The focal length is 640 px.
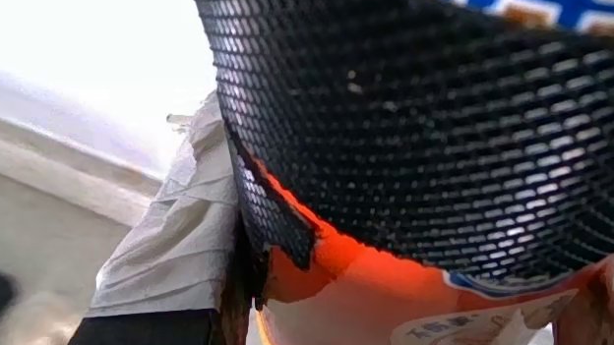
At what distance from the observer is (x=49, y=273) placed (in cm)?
38.2

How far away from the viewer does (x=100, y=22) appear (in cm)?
27.4

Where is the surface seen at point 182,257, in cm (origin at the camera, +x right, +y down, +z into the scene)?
(-1.8, 1.2, 9.5)

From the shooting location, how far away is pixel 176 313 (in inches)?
3.42

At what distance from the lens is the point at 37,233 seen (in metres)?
0.40

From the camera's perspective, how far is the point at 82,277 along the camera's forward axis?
1.256 ft

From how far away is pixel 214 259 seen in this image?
0.309 feet

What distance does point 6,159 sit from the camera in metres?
0.38

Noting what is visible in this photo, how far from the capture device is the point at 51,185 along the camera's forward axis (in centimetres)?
38.8

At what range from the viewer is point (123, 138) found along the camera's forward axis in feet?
1.13
